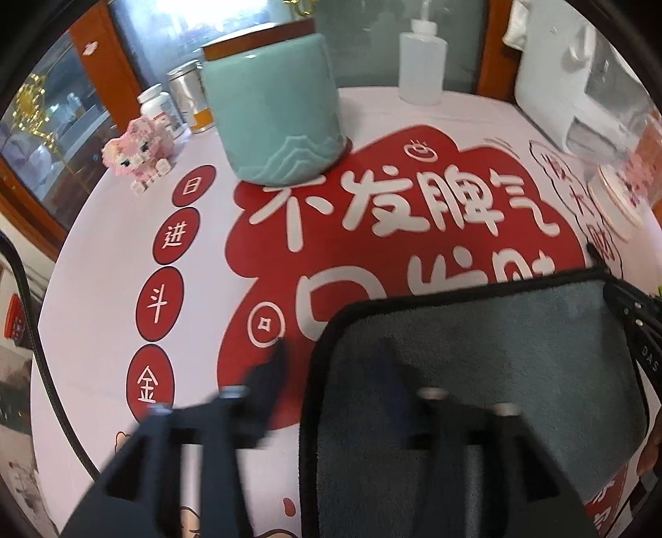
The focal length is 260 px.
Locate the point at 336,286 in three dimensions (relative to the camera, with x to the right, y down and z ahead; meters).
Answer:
(0.005, 0.004, 0.165)

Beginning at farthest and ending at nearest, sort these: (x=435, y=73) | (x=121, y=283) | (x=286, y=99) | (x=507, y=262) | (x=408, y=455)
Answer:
1. (x=435, y=73)
2. (x=121, y=283)
3. (x=507, y=262)
4. (x=286, y=99)
5. (x=408, y=455)

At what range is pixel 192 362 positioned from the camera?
14.9 centimetres

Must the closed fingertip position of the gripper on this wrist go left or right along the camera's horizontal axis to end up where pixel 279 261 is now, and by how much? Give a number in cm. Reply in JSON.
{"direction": "left", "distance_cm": 3.5}

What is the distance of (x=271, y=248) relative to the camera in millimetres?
184

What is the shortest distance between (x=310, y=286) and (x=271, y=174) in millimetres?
99

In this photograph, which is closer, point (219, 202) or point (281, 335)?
point (281, 335)

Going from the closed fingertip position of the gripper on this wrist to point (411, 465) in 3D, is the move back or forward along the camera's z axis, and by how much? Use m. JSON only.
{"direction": "back", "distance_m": 0.026}

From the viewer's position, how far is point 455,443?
4.9 centimetres

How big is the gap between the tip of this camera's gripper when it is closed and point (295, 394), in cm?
3.7

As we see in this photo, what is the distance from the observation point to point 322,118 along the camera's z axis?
0.165m

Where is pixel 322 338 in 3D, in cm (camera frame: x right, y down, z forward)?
(-0.4, 3.3, 14.1)

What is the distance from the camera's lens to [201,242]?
0.195 m

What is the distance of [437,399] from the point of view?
6.8 cm

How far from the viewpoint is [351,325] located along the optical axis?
0.144 m

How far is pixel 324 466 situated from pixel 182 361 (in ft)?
0.380

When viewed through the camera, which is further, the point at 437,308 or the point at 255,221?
the point at 255,221

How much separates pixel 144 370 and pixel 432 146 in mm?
337

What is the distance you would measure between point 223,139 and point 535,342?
27.9 centimetres

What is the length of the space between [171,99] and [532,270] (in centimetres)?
49.2

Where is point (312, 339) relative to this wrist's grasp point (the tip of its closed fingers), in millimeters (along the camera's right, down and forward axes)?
(-10, 1, 20)

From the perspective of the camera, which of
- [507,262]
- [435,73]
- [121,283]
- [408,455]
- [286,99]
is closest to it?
[408,455]

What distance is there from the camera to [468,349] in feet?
0.425

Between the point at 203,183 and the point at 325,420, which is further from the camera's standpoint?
the point at 203,183

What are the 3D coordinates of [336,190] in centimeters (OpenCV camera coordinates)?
(0.7, -7.5, 20.4)

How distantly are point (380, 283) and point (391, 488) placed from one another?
12.6 centimetres

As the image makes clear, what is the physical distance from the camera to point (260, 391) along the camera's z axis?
0.240 feet
